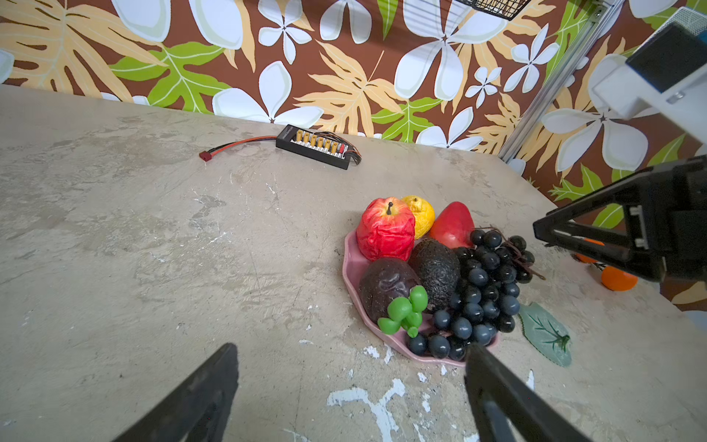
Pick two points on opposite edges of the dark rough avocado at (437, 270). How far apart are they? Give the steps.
Real span ≈ 6.4 cm
Edge pixels: (423, 239), (449, 297)
Span in pixels = √((449 - 423)² + (297 - 239)²) = 64 px
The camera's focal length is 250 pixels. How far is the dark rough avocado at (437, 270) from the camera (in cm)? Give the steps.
Depth = focal length × real span / span in pixels = 250 × 6.4 / 64 = 25.0 cm
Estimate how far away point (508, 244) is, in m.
0.27
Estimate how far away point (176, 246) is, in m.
0.26
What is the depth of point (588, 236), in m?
0.23
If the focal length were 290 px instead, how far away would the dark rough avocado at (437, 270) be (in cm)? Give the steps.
Depth = focal length × real span / span in pixels = 290 × 6.4 / 64 = 29.0 cm
